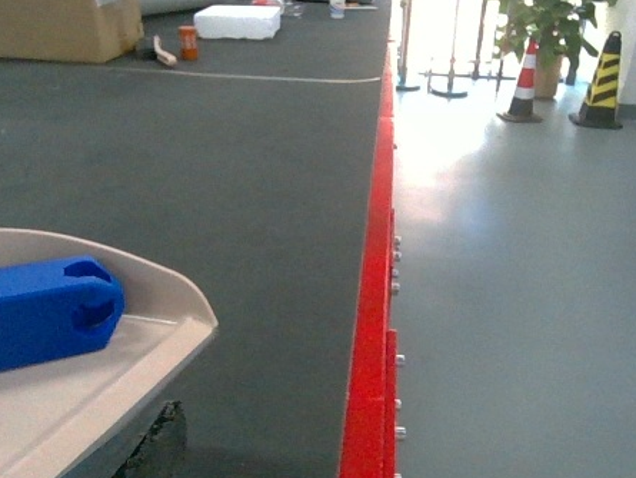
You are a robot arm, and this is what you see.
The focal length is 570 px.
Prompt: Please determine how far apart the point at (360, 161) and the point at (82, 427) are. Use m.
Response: I'd say 0.724 metres.

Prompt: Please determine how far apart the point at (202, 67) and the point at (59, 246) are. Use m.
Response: I'd say 1.229 metres.

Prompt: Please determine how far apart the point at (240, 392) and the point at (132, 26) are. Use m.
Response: I'd say 1.429 metres.

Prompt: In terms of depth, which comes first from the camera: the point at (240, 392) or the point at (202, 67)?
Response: The point at (240, 392) is closer to the camera.

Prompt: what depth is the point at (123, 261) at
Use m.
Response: 0.354 metres.

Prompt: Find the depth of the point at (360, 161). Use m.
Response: I'd estimate 0.940 metres.

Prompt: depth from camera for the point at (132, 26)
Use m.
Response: Estimated at 1.625 metres.

